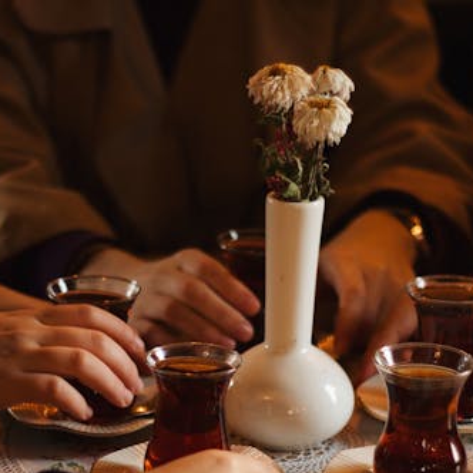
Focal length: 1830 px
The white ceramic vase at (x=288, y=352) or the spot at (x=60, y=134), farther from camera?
The spot at (x=60, y=134) is more distant.
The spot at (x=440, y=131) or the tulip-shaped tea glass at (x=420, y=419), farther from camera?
The spot at (x=440, y=131) is more distant.
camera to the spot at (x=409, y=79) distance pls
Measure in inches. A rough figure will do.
About 68 in from the camera.
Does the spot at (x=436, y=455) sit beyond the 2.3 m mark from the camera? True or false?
false
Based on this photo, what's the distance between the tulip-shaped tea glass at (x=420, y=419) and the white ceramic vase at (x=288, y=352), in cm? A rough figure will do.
About 13 cm apart.
